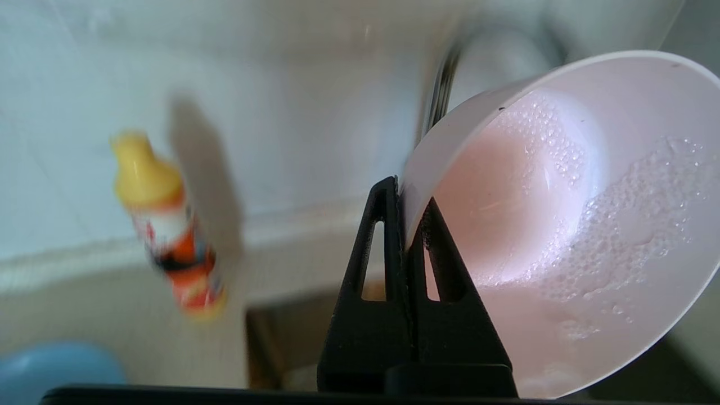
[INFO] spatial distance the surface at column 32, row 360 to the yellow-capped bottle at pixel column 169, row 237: 22.3 cm
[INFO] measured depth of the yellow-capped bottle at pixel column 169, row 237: 36.7 cm
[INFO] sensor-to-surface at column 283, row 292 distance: 47.0 cm
